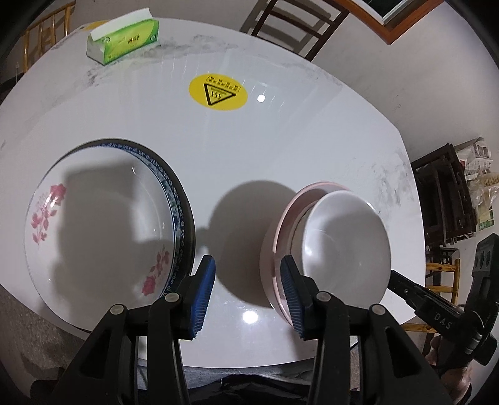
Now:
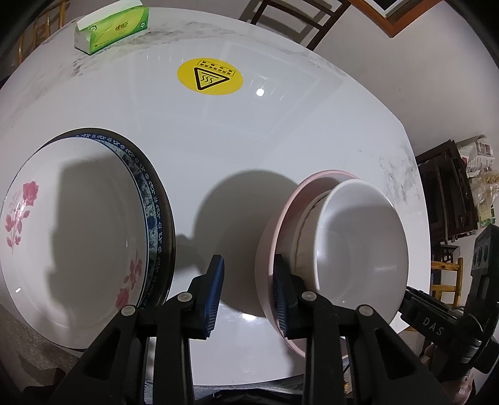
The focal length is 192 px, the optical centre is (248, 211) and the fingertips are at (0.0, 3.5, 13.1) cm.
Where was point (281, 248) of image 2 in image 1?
[280, 250]
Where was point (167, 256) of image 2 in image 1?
[189, 249]
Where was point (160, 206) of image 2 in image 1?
[182, 208]
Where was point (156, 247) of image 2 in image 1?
[179, 241]
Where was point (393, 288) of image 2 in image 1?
[374, 287]
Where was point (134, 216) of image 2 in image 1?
[160, 215]
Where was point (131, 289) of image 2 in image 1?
[157, 277]
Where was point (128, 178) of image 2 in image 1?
[154, 184]
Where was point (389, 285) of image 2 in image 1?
[372, 284]
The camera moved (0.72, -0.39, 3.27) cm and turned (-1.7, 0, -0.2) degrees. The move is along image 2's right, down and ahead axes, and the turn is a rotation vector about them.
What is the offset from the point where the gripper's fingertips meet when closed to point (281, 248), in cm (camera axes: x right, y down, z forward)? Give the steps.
Match in image 1: (280, 250)
Lens distortion: small
With the camera's turn undone = (280, 250) rotated by (1.7, 0, 0.2) degrees = (280, 244)
Disparity in y = 244 - 248 = -4 px, too small to triangulate
Estimated depth: about 11.6 cm
Right of the camera = (x - centre x) * depth / focal length = (281 - 248) * 11.6 / 192 = 2.0 cm
Down from the camera = (y - centre y) * depth / focal length = (248 - 211) * 11.6 / 192 = 2.2 cm
From the fingertips = (right, down, depth) - fingertips = (2.0, 2.2, 11.6) - (0.0, 3.5, 13.1) = (2.0, -1.3, -1.5) cm
Between the fingers? maybe
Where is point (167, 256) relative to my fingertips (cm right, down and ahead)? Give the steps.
Match in image 1: (189, 249)
Lens distortion: too large to triangulate
Estimated depth: about 13.1 cm
Right of the camera: about -6.0 cm
Down from the camera: about 3.3 cm
From the fingertips = (right, down, depth) - fingertips = (-6.0, 3.3, 13.1) - (0.0, 3.5, 13.1) = (-6.0, -0.2, 0.0) cm
Between the fingers? no
